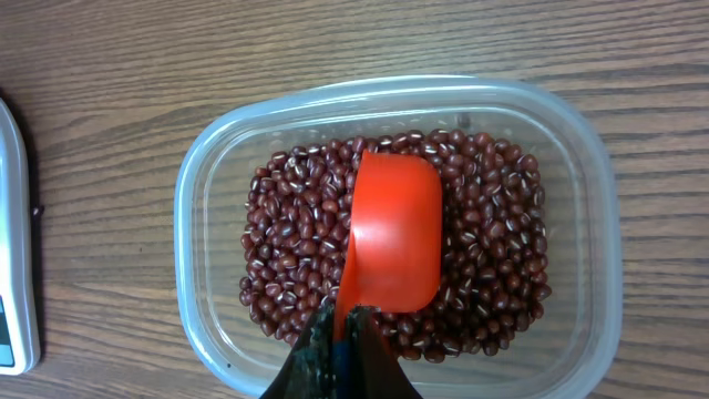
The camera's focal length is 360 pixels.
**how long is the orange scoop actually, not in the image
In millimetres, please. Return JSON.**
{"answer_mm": 56}

